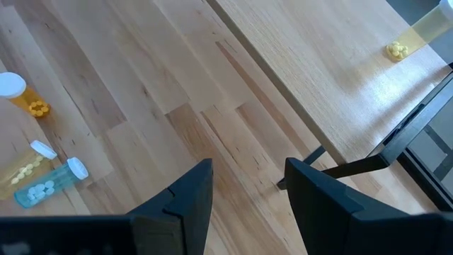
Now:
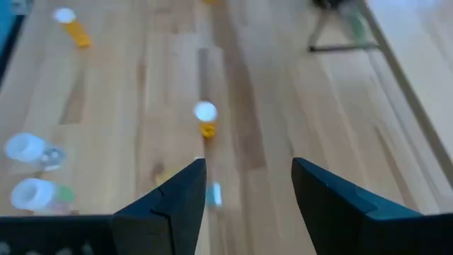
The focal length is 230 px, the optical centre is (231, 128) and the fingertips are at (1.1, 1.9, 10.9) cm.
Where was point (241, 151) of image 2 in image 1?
[91, 114]
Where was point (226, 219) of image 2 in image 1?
[103, 188]
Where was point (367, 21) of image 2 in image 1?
out of view
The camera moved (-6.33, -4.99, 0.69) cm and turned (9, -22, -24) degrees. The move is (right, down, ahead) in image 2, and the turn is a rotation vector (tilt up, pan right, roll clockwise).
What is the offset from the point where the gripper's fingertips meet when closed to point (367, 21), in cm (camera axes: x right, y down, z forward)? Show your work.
Match in image 1: out of view, so can't triangulate
Depth ≈ 26.2 cm
Right of the camera ≈ 15.7 cm
Down from the camera ≈ -12.3 cm
Offset = (right, down, depth) − fingertips = (15.7, -12.3, 26.2) − (1.1, 1.9, 10.9) = (14.6, -14.2, 15.3) cm
Would the fingertips close on that exact spot? no
